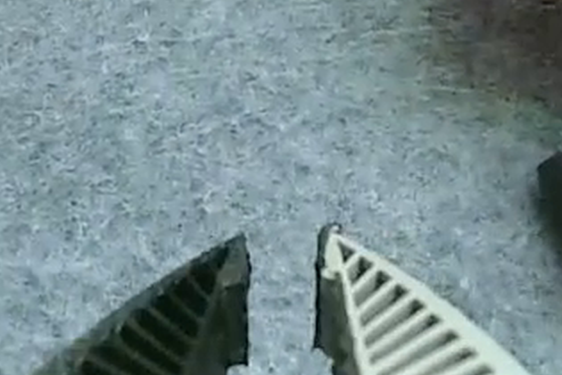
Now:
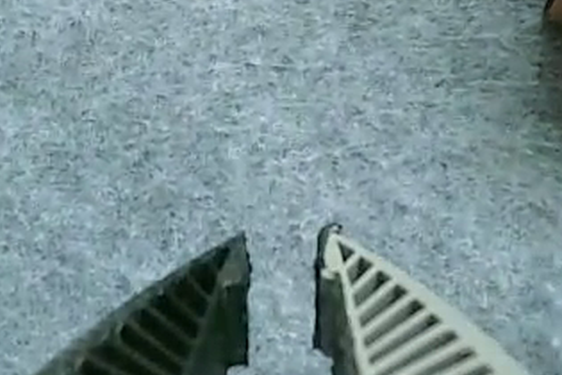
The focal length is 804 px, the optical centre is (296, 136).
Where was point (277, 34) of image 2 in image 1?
[163, 8]
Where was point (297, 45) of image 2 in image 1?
[184, 17]
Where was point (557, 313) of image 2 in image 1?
[466, 254]
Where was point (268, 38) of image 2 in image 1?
[154, 13]
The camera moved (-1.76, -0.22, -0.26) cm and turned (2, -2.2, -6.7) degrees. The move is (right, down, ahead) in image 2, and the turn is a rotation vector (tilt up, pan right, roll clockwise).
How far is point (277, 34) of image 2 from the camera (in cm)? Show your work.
In image 1: (163, 8)
Lens distortion: small
With the camera's turn undone = (163, 8) rotated by (-2, 2.2, 6.7) degrees = (209, 24)
Parallax in x = 209 - 277 = -68 px
Pixels from centre = 209 - 296 = -87 px
Depth = (focal length · move right - pixels from centre · move ahead) / parallax = (804 · (-1.76) - (-87) · (-0.26)) / (-68) = (-1415.04 - 22.62) / (-68) = -1437.66 / (-68) = 21.1 cm
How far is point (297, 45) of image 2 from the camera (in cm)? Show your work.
In image 1: (184, 17)
Lens distortion: small
With the camera's turn undone = (184, 17) rotated by (-2, 2.2, 6.7) degrees = (229, 36)
Parallax in x = 229 - 297 = -68 px
Pixels from centre = 229 - 296 = -67 px
Depth = (focal length · move right - pixels from centre · move ahead) / parallax = (804 · (-1.76) - (-67) · (-0.26)) / (-68) = (-1415.04 - 17.42) / (-68) = -1432.46 / (-68) = 21.1 cm
